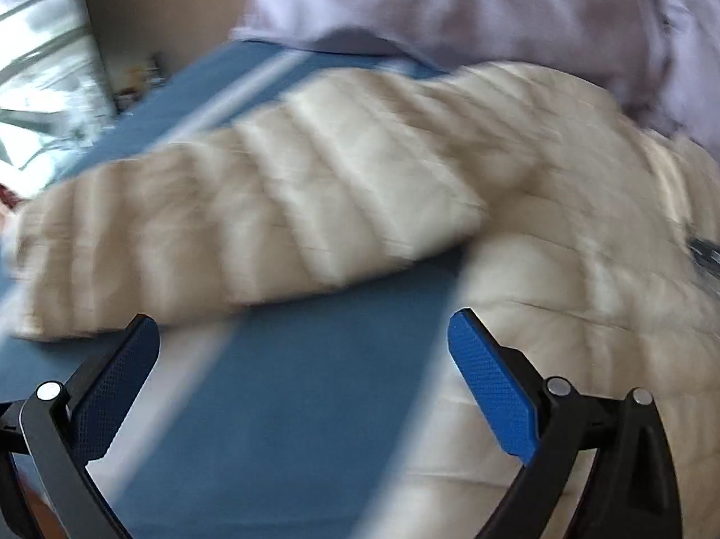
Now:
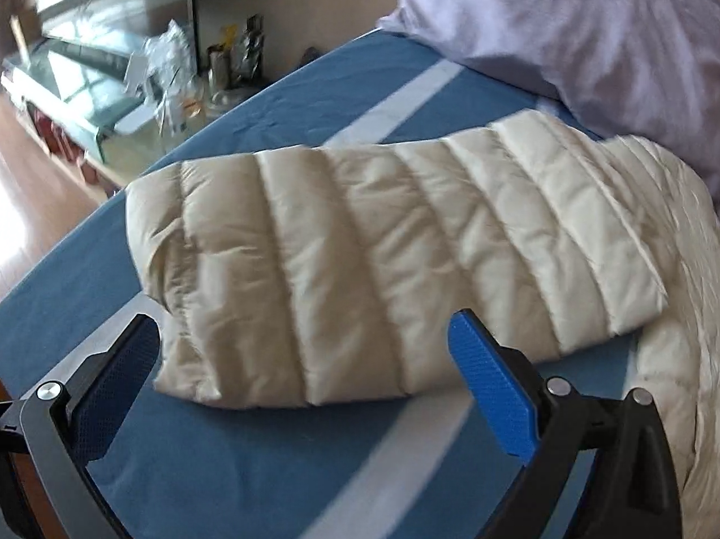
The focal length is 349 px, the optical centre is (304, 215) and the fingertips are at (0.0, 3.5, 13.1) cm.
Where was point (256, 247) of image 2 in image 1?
[66, 235]
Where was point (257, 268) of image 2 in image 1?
[65, 248]
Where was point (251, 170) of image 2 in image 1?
[73, 187]
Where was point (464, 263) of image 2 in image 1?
[212, 219]
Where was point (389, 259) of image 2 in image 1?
[153, 226]
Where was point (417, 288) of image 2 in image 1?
[168, 243]
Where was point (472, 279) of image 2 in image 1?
[217, 232]
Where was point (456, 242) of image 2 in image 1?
[209, 203]
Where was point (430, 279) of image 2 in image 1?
[183, 235]
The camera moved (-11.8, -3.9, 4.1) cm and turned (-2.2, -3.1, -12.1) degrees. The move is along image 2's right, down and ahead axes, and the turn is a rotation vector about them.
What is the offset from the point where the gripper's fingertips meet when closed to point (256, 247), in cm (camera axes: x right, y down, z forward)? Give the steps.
In image 1: (66, 235)
Lens distortion: too large to triangulate
Estimated depth ≈ 14.6 cm
Right of the camera = (x − centre x) × depth / focal length = (256 − 304) × 14.6 / 349 = -2.0 cm
Down from the camera = (y − centre y) × depth / focal length = (247 − 215) × 14.6 / 349 = 1.3 cm
From the fingertips = (right, down, depth) − fingertips = (-2.0, 1.3, 14.6) − (0.0, 3.5, 13.1) = (-2.0, -2.2, 1.5) cm
Would closing now pinch that exact spot? no
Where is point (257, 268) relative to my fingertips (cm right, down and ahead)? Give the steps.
In image 1: (65, 248)
Lens distortion: too large to triangulate
Estimated depth ≈ 14.0 cm
Right of the camera = (x − centre x) × depth / focal length = (257 − 304) × 14.0 / 349 = -1.9 cm
Down from the camera = (y − centre y) × depth / focal length = (268 − 215) × 14.0 / 349 = 2.1 cm
From the fingertips = (right, down, depth) − fingertips = (-1.9, 2.1, 14.0) − (0.0, 3.5, 13.1) = (-1.9, -1.4, 0.9) cm
Would closing now pinch that exact spot? maybe
